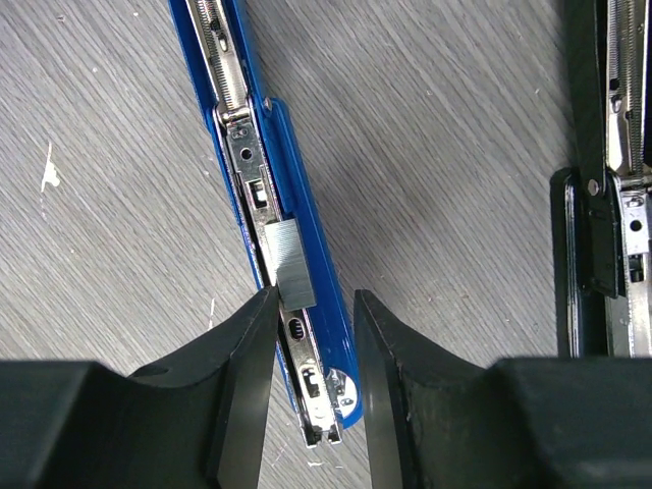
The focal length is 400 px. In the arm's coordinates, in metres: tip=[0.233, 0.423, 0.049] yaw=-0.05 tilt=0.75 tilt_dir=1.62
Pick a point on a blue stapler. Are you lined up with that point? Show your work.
Blue stapler: pixel (250, 126)
Going straight down, the gripper lands at: (315, 294)
Error right in the image ≈ -0.024 m
Error up in the image ≈ 0.063 m
Image right, in the arm's axes = (cos(yaw), sin(yaw)) = (cos(-0.05), sin(-0.05)) = (0.999, -0.050)
Image up, in the arm's axes = (-sin(yaw), cos(yaw)) = (0.050, 0.999)
Move = error right × image right + error up × image up = -0.024 × (0.999, -0.050) + 0.063 × (0.050, 0.999) = (-0.021, 0.064) m
Target = tip + move = (0.233, 0.423) + (-0.021, 0.064) = (0.212, 0.487) m
Distance to move = √((-0.021)² + 0.064²) = 0.067 m
Lined up (within 0.02 m)? 0.067 ≥ 0.02, so no
